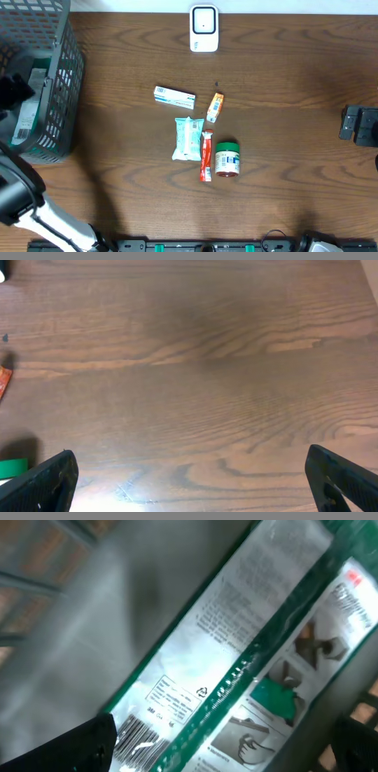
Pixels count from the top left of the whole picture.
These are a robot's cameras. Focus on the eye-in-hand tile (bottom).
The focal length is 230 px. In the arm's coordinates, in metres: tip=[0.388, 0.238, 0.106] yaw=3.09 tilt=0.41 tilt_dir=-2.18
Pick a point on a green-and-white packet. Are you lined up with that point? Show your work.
Green-and-white packet: at (248, 660)
Where the gripper would land: (196, 679)
Error right in the image ≈ 0.039 m
Error up in the image ≈ 0.014 m
Image right, in the arm's axes = (cos(yaw), sin(yaw)) = (cos(3.09), sin(3.09)) = (-0.999, 0.052)
Image up, in the arm's axes = (-sin(yaw), cos(yaw)) = (-0.052, -0.999)
Move = error right × image right + error up × image up = 0.039 × (-0.999, 0.052) + 0.014 × (-0.052, -0.999) = (-0.040, -0.012) m
New position = tip + move = (0.388, 0.238) + (-0.040, -0.012) = (0.348, 0.226) m
Length of the move = √((-0.040)² + (-0.012)²) = 0.042 m
Lined up (within 0.02 m)? 0.042 ≥ 0.02, so no
